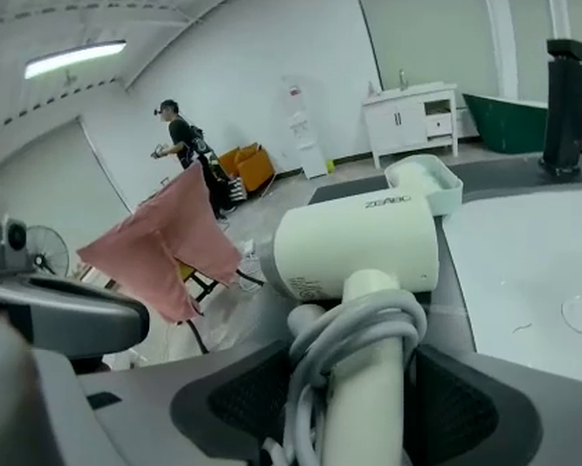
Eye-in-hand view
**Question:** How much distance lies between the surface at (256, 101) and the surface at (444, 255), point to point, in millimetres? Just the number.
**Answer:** 3249

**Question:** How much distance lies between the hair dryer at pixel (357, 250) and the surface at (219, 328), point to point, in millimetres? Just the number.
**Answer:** 1415

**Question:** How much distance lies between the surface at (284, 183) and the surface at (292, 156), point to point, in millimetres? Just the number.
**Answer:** 418

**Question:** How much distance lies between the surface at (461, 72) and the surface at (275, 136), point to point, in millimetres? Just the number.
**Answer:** 2615

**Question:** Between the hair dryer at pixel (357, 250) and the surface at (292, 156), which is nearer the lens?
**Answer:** hair dryer at pixel (357, 250)

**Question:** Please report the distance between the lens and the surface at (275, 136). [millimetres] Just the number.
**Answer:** 2959

